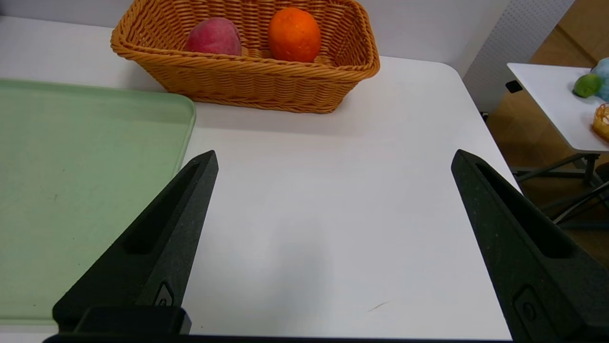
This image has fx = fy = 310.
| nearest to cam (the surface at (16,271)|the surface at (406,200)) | surface at (16,271) |
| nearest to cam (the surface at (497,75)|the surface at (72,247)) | surface at (72,247) |
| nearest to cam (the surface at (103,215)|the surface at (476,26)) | surface at (103,215) |
